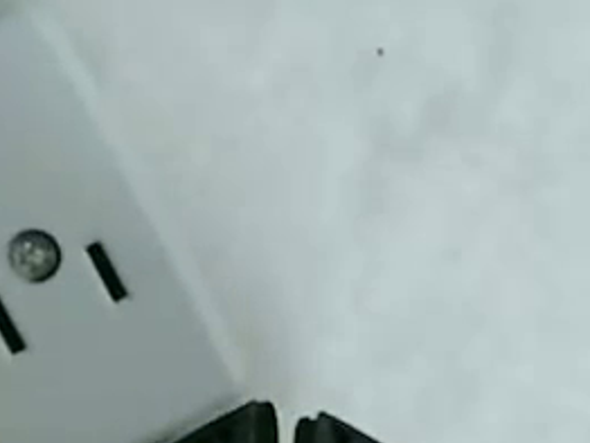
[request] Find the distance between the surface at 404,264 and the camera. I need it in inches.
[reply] 5.3in
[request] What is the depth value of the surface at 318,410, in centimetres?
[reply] 13.3cm
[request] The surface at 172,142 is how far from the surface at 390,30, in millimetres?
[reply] 32mm
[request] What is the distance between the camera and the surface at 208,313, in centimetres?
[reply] 11.4cm
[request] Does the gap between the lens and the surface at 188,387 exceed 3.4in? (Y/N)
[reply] Y
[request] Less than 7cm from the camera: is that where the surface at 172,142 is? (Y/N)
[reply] N
